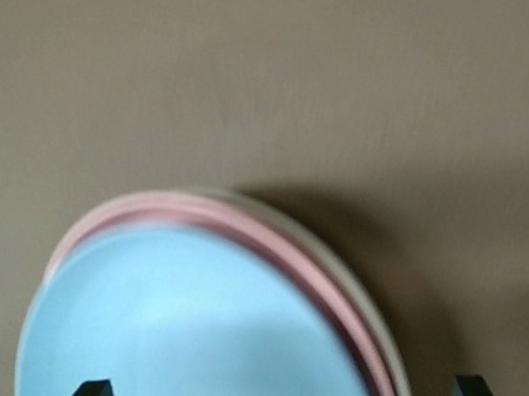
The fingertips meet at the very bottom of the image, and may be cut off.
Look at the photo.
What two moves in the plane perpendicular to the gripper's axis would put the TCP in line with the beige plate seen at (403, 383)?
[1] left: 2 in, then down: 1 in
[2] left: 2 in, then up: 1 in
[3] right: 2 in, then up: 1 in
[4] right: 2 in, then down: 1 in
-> [4] right: 2 in, then down: 1 in
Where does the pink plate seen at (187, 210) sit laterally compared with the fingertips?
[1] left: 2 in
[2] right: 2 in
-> [1] left: 2 in
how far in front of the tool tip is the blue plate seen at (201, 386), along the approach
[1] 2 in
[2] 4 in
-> [2] 4 in
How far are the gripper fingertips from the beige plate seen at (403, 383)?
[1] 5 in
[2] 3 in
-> [2] 3 in
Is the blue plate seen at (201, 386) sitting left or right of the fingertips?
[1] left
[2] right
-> [1] left
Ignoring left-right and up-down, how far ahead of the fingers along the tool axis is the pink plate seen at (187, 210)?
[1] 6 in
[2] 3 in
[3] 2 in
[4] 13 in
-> [2] 3 in
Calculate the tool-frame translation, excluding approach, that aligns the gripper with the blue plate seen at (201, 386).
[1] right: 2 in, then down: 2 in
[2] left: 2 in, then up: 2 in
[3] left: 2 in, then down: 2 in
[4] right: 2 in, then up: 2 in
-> [3] left: 2 in, then down: 2 in
